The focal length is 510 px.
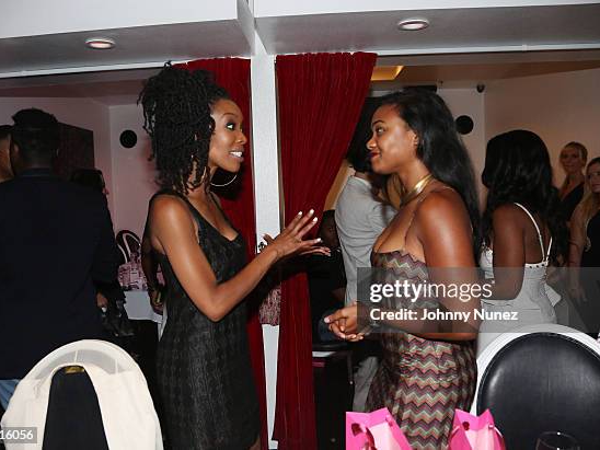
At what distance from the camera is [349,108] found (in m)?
3.00

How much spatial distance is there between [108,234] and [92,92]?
15.6 ft

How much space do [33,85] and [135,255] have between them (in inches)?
65.7

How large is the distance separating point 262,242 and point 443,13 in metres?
1.59

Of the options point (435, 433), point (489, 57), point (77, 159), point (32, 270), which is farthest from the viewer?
point (77, 159)

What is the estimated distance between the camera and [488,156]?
2308 millimetres

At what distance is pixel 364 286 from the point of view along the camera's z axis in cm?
285

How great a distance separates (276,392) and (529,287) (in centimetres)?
162

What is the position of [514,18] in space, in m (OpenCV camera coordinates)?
(1.08, -1.05, 2.61)

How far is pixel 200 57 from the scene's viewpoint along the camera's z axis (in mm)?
3053

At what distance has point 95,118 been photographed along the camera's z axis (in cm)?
688

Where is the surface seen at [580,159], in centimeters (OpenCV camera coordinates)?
(261, -61, 479)

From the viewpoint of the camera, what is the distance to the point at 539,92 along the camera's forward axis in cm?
574

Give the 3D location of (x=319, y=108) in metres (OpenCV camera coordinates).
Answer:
(0.11, -0.68, 3.00)

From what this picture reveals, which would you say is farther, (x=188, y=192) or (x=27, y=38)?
(x=27, y=38)

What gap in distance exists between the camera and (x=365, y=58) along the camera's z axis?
9.88 ft

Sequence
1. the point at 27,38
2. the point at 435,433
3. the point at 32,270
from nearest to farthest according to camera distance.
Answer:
the point at 435,433
the point at 32,270
the point at 27,38

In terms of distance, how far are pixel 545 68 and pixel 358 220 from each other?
3.76 meters

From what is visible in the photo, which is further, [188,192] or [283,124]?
[283,124]

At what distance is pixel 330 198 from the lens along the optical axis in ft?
20.9

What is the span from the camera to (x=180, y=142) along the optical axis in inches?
65.3

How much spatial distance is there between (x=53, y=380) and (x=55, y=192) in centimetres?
113

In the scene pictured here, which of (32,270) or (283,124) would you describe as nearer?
(32,270)
